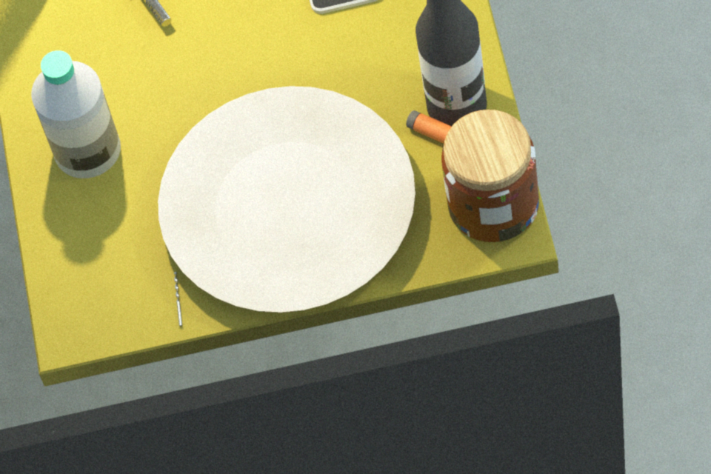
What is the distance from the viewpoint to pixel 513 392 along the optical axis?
2.351 meters

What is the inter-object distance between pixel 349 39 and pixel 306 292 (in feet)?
0.970

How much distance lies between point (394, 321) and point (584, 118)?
36.1cm

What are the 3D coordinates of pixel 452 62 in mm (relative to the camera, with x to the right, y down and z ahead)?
(92, -165, 2621)

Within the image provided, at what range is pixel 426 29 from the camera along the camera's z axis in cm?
259.9

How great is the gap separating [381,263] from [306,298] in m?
0.078

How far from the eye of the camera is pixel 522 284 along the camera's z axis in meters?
3.345

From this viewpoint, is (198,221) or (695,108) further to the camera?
(695,108)

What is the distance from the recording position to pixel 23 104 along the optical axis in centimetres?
279.5

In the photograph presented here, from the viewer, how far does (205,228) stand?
2.697 meters

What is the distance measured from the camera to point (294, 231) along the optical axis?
2689mm

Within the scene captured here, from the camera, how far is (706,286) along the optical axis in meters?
3.319

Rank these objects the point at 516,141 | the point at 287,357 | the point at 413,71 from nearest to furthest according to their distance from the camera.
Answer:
the point at 516,141
the point at 413,71
the point at 287,357

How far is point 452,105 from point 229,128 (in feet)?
0.739

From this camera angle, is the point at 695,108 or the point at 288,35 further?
the point at 695,108

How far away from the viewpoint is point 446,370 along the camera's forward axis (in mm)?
2290

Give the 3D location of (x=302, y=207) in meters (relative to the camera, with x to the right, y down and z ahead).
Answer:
(-0.052, -0.029, 2.701)

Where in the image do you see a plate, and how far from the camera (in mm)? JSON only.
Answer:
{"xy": [286, 198], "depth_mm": 2708}
